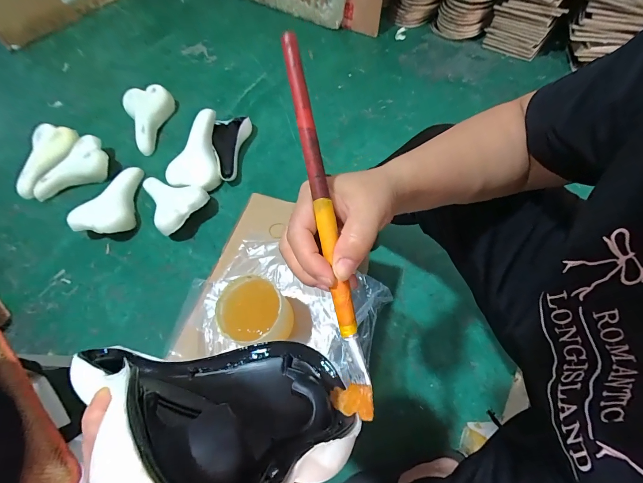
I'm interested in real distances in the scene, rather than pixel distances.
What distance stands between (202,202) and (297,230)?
0.718 meters

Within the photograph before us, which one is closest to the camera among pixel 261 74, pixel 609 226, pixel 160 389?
pixel 609 226

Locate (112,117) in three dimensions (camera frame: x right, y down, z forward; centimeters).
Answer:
(-73.3, -43.5, 110.3)

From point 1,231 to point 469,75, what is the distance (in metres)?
1.566

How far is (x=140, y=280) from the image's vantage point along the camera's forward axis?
0.812 meters

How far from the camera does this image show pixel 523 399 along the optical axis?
1.523ft

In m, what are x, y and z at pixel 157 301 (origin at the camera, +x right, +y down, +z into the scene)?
(-0.418, 0.153, 0.795)

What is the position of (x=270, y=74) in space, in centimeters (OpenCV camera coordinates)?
(-19.4, -64.1, 119.0)

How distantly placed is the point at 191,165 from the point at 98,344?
0.519m

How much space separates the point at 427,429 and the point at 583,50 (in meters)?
1.205

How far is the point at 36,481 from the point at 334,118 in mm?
1048

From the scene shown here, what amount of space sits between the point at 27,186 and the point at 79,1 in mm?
873

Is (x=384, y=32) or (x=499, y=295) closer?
(x=499, y=295)

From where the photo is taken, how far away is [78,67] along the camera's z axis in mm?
1258

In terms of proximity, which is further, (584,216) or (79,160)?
(79,160)

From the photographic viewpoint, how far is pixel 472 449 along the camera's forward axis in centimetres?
56.7

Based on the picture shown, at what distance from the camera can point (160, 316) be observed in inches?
30.80

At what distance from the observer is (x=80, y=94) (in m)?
1.207

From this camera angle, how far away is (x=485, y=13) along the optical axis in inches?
42.18

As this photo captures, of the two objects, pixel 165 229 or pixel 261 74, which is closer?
pixel 165 229

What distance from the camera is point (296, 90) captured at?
0.219 m

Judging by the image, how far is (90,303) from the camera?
809 mm

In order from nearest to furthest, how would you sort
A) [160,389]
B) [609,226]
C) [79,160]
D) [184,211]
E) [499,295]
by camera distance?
[609,226]
[160,389]
[499,295]
[184,211]
[79,160]
